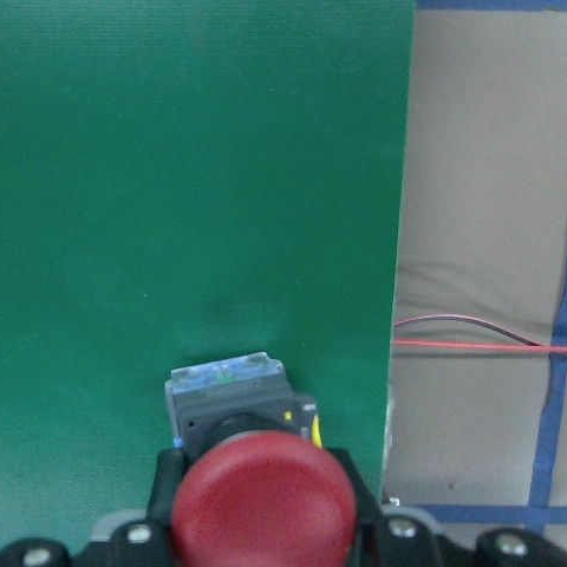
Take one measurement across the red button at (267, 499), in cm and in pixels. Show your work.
Real size ~ 4.0 cm
Endpoints: (176, 499), (354, 499)
Size in the image = 354 - 176 = 178 px
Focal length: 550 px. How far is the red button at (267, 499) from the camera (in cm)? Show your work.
Distance from the camera = focal length * real size / size in the image = 550 * 4.0 / 178 = 12.4 cm
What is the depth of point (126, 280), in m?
0.18
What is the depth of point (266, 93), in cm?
16.5
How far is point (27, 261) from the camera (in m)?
0.18
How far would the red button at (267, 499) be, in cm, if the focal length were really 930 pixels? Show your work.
Distance from the camera = focal length * real size / size in the image = 930 * 4.0 / 178 = 20.9 cm
